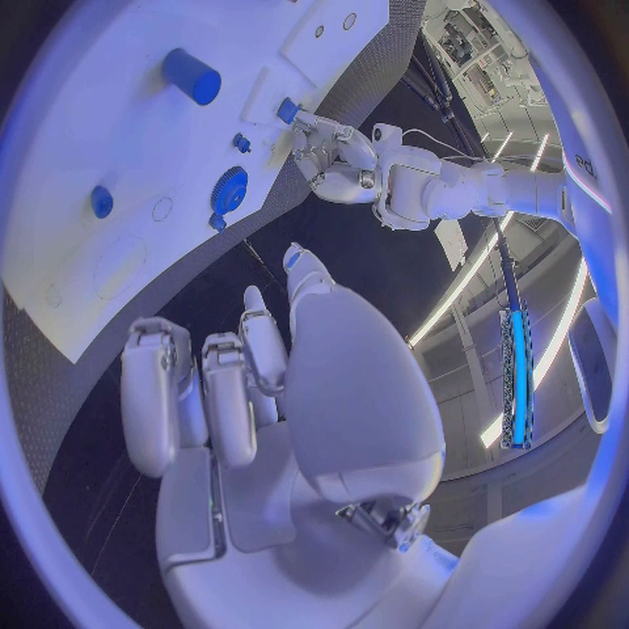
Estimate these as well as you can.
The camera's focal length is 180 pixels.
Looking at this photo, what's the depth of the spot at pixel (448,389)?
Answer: 241.3 cm.
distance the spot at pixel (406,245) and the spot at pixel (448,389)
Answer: 275.3 cm.
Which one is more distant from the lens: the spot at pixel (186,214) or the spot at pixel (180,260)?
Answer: The spot at pixel (180,260).
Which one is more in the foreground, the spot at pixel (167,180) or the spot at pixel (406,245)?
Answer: The spot at pixel (167,180).
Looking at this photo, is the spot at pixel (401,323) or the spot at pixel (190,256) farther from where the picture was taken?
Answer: The spot at pixel (401,323).
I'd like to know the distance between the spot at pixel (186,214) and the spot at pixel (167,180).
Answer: 6.0 cm.
